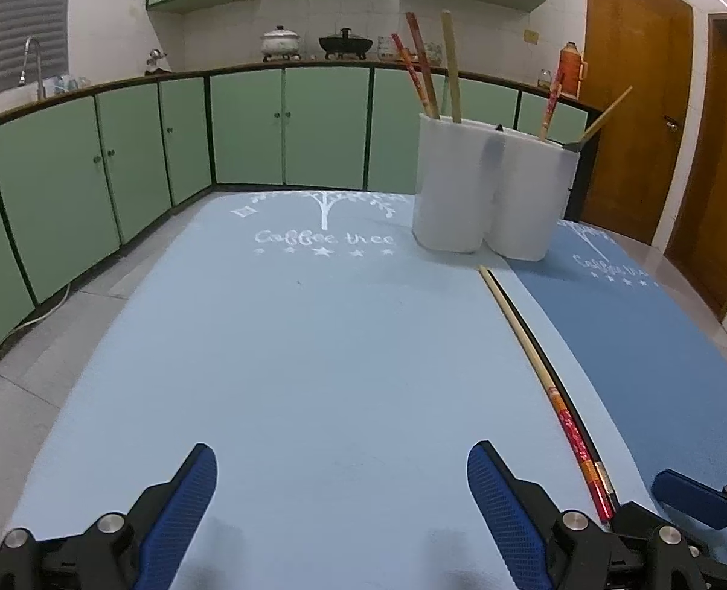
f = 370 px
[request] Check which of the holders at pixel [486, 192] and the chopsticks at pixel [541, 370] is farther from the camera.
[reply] holders
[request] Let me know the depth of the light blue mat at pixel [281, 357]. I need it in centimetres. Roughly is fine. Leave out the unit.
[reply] 21
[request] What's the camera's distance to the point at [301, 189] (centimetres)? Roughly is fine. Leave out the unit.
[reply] 206
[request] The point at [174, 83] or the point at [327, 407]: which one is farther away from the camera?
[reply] point at [174, 83]
